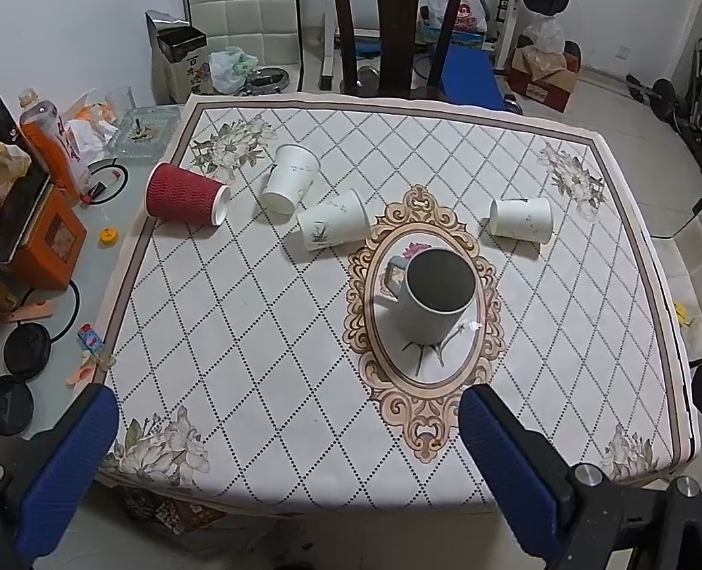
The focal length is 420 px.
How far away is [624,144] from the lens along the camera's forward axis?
1.97 m

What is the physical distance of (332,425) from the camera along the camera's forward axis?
1.511ft

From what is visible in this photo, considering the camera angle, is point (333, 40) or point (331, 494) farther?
point (333, 40)

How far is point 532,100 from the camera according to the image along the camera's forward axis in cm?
206.4

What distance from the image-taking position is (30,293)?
20.14 inches

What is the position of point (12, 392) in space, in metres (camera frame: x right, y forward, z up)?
(-0.459, 0.418, -0.160)

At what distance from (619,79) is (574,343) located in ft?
9.52

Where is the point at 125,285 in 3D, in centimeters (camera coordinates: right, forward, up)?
(-32.0, 53.1, -0.2)

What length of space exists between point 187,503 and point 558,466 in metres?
0.73

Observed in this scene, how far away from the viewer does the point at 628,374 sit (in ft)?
1.67

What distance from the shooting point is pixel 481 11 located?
5.808ft

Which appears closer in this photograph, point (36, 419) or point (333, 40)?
point (36, 419)

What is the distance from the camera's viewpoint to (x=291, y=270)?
22.10 inches

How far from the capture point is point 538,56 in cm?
182.7

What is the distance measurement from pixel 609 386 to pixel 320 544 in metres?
0.82

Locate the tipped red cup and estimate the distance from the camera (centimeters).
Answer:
(186, 201), 53.8 centimeters

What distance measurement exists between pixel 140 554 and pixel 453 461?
0.54m

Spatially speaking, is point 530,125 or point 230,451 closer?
point 230,451
